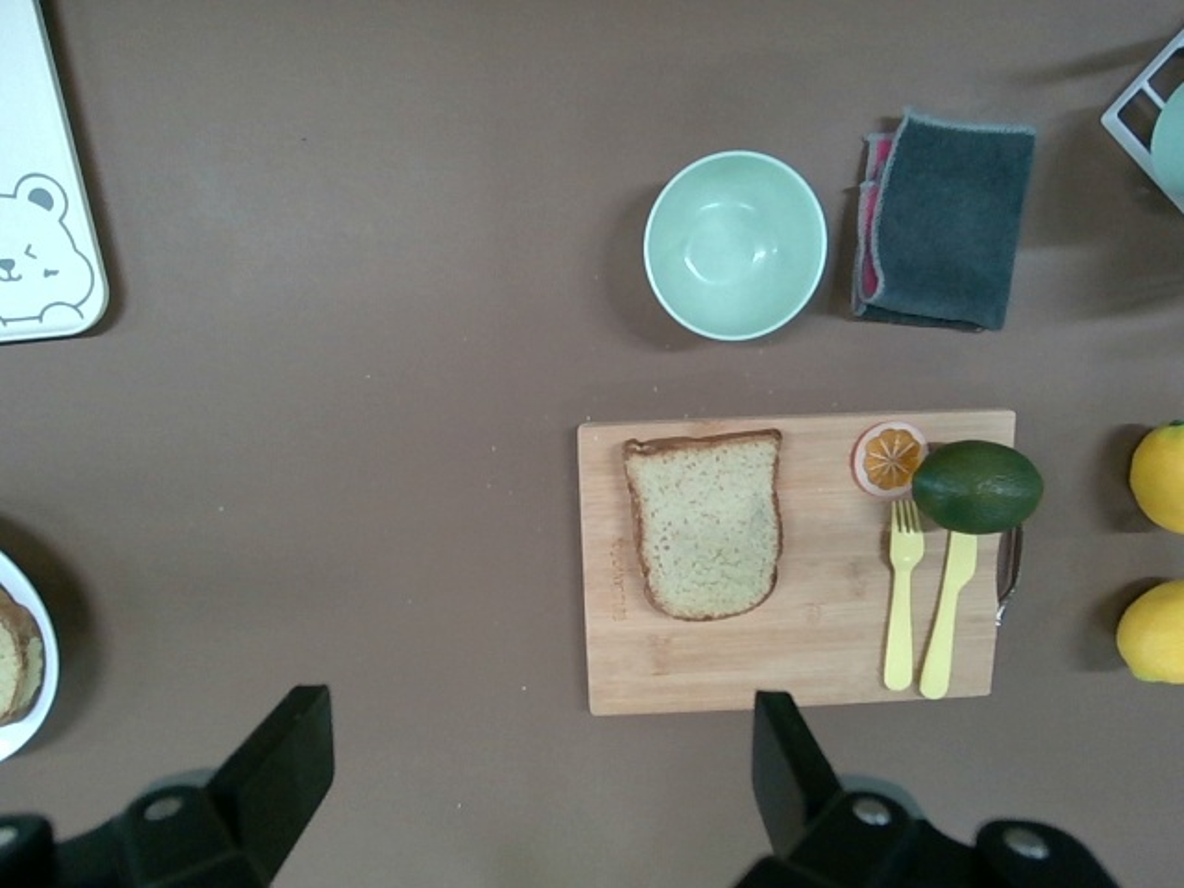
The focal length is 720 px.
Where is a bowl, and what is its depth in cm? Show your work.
Pixel: (737, 222)
Edge pixels: (735, 150), (735, 339)
Size in pixels = 339 - 150 = 189 px
Actual size ≈ 12.0 cm
Depth = focal length · actual size / size in pixels = 720 · 12.0 / 189 = 45.7 cm
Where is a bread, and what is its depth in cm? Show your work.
Pixel: (700, 491)
Edge pixels: (701, 438), (716, 619)
Size in pixels = √((716 - 701)² + (619 - 438)²) = 182 px
Actual size ≈ 14.2 cm
Depth = focal length · actual size / size in pixels = 720 · 14.2 / 182 = 56.2 cm
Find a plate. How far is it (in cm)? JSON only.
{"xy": [19, 591], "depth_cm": 52.7}
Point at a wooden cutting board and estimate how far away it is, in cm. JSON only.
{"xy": [811, 642], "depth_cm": 56.9}
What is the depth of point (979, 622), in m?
0.567
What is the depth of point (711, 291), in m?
0.506
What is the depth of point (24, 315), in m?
0.513
